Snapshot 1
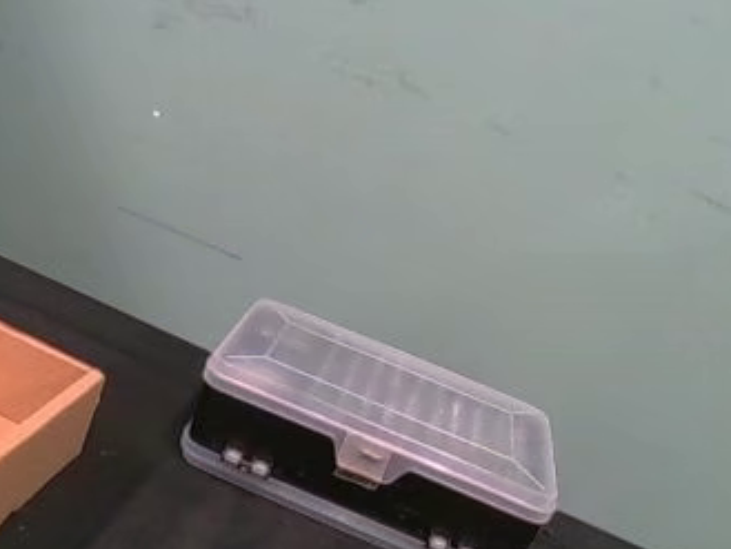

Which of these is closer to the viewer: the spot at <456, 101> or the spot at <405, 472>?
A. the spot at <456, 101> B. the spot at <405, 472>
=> B. the spot at <405, 472>
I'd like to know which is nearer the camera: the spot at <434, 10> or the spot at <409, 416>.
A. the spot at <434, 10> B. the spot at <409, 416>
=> B. the spot at <409, 416>
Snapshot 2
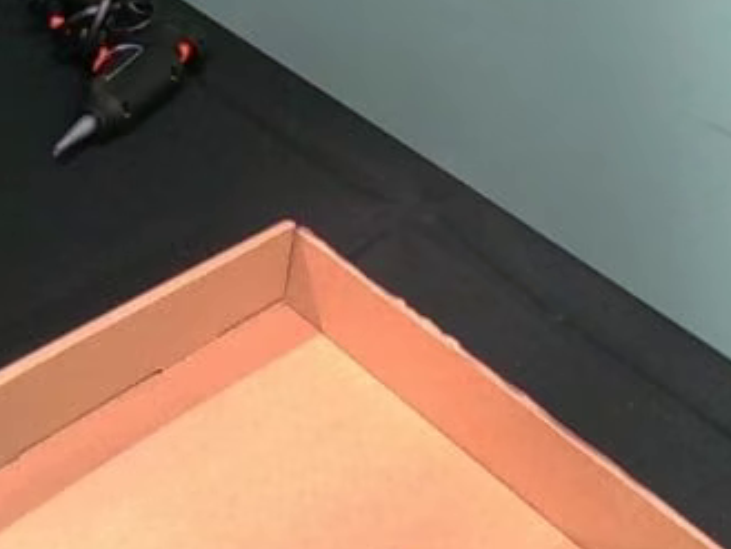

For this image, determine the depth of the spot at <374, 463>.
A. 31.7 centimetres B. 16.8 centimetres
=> A. 31.7 centimetres
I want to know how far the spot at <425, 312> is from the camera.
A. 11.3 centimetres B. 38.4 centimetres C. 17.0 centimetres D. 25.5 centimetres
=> B. 38.4 centimetres
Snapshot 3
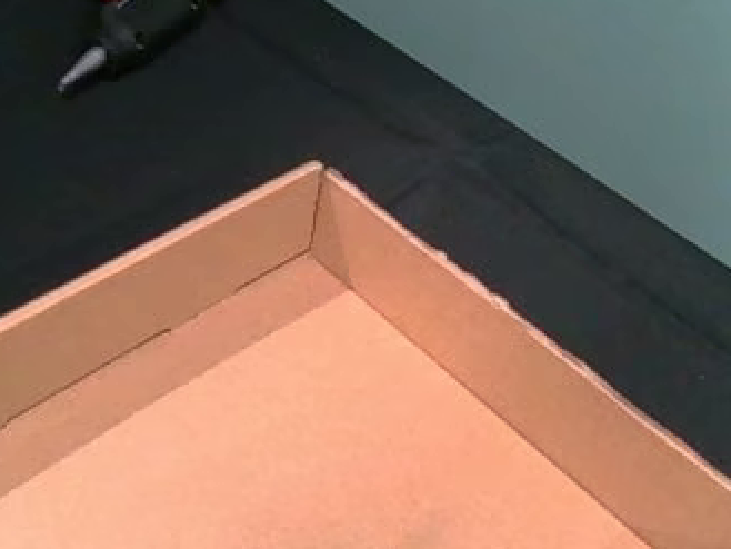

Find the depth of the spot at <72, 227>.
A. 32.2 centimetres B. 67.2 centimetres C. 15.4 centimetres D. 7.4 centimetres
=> A. 32.2 centimetres
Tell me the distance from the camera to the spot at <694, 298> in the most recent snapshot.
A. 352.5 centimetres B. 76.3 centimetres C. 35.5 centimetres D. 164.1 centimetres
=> C. 35.5 centimetres
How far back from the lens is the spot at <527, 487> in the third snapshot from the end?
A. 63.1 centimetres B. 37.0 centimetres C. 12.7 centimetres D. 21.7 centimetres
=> B. 37.0 centimetres
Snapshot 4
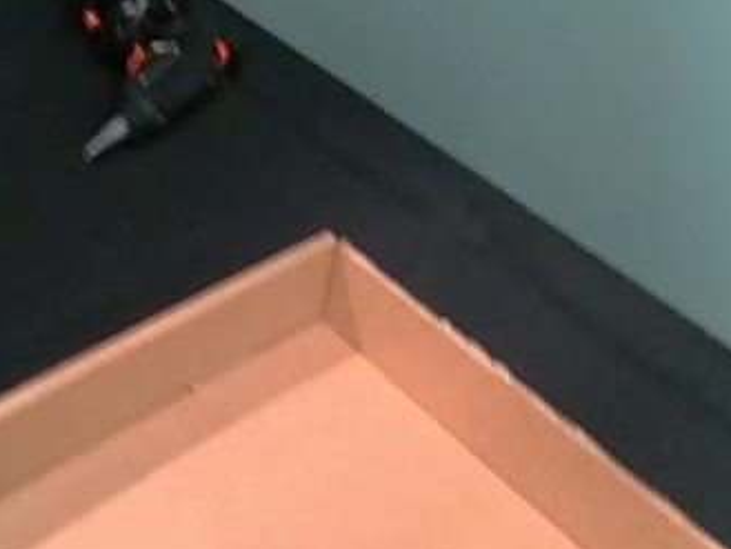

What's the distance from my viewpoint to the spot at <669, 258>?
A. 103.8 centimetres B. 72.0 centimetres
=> B. 72.0 centimetres
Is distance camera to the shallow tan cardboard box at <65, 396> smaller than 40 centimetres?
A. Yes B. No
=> A. Yes
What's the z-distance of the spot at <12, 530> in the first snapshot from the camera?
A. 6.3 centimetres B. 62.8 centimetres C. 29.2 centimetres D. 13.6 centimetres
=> C. 29.2 centimetres
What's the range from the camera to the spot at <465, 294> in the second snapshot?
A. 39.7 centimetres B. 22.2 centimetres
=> A. 39.7 centimetres
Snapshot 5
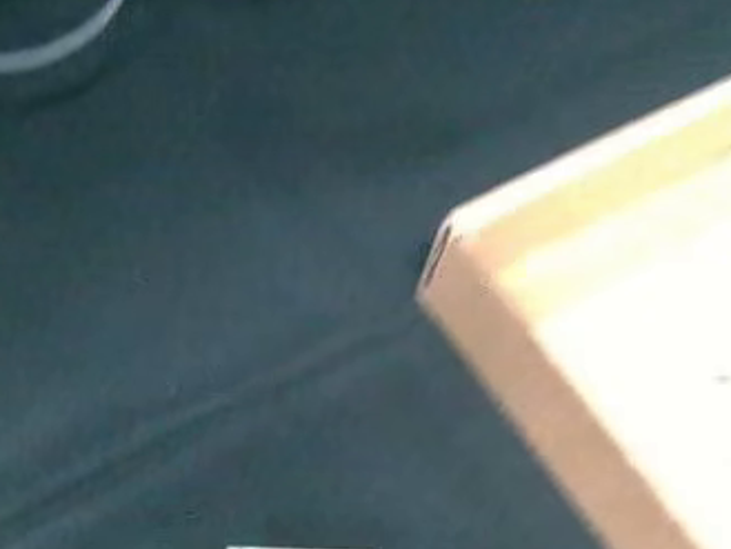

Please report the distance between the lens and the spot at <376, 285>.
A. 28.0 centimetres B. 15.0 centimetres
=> A. 28.0 centimetres
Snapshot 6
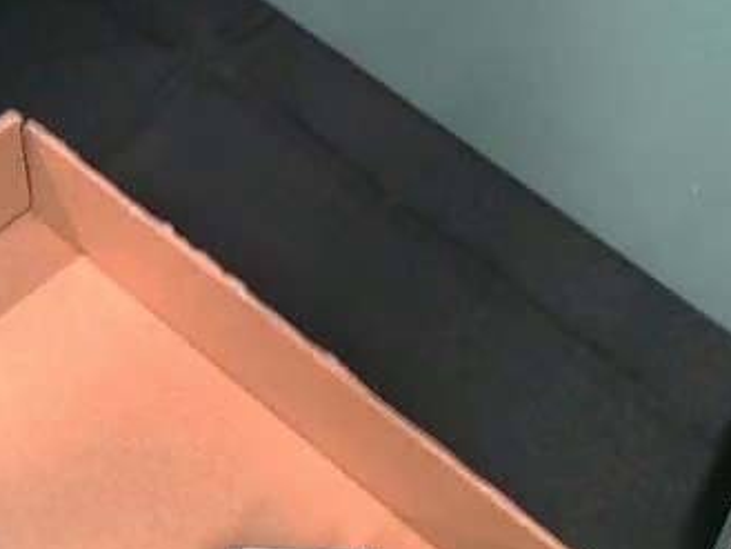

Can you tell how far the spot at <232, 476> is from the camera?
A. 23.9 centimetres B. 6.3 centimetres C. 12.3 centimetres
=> A. 23.9 centimetres
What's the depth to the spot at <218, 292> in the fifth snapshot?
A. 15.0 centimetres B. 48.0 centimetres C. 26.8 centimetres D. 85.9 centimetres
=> C. 26.8 centimetres
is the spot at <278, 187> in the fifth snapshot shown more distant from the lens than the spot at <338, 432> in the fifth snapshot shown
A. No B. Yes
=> B. Yes
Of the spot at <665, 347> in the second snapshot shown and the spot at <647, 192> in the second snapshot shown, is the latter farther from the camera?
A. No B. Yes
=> B. Yes
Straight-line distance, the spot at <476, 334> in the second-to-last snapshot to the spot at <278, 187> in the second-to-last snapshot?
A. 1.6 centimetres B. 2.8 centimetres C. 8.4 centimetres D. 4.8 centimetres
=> C. 8.4 centimetres
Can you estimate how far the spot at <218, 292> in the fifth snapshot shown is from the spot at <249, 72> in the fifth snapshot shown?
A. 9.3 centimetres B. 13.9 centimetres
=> A. 9.3 centimetres
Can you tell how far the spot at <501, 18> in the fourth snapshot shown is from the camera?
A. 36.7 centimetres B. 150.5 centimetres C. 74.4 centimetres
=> C. 74.4 centimetres
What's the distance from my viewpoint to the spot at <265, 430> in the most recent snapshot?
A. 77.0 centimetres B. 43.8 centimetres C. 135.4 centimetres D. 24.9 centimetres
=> D. 24.9 centimetres
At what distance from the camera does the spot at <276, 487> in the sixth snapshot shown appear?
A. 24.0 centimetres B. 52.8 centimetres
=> A. 24.0 centimetres
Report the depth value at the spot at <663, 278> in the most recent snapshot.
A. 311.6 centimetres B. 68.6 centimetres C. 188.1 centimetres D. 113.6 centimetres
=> B. 68.6 centimetres
